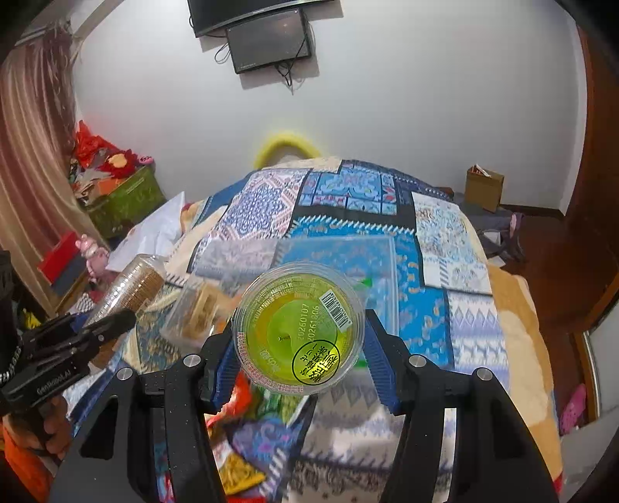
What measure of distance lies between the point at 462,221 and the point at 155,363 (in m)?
0.610

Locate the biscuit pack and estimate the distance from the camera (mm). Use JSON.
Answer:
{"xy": [133, 284], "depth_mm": 161}

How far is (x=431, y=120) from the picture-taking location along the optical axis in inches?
38.80

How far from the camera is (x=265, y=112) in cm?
112.0

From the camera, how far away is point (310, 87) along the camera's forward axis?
0.995 metres

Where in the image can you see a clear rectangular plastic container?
(348,266)

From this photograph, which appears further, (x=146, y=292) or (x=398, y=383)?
(x=146, y=292)

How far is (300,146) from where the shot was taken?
121.4 centimetres

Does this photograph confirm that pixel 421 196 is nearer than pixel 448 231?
No

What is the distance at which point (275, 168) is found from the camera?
0.579m

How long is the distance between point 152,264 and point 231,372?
0.138m

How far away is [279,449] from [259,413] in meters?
0.047

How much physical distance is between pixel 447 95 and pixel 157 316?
1472 mm

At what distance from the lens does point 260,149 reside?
50.38 inches

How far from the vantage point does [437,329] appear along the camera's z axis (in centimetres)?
24.1

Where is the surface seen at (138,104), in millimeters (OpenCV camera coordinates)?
(-1105, -1028, 1075)

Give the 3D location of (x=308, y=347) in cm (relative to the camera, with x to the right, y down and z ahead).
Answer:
(0.3, 3.8, 9.5)

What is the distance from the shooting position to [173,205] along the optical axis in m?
0.857

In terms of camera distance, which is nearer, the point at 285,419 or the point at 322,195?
the point at 285,419
